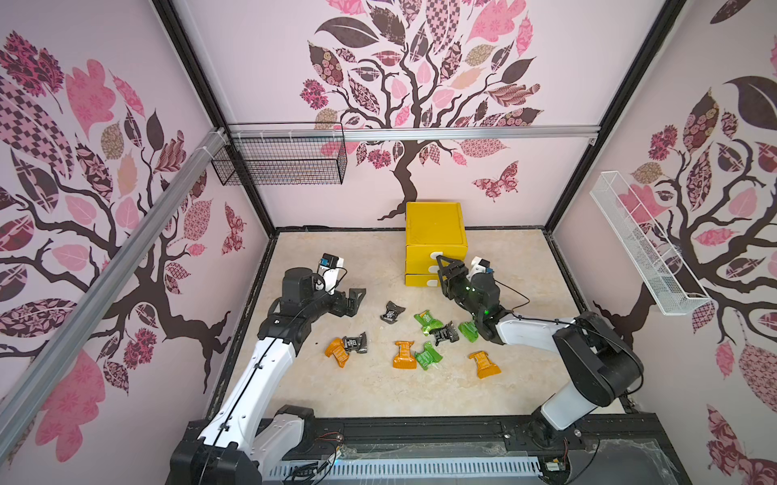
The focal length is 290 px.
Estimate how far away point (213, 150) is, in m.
0.841
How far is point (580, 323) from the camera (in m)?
0.522
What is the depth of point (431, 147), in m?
1.025
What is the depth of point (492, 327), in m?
0.677
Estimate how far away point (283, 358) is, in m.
0.513
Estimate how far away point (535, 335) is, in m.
0.575
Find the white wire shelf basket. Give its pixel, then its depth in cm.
(632, 230), 84.4 cm
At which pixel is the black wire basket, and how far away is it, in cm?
(239, 161), 99.7 cm
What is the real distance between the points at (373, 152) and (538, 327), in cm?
77.3
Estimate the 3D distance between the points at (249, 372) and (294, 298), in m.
0.156
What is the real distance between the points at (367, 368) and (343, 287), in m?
0.309
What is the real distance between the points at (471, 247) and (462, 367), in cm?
48.0
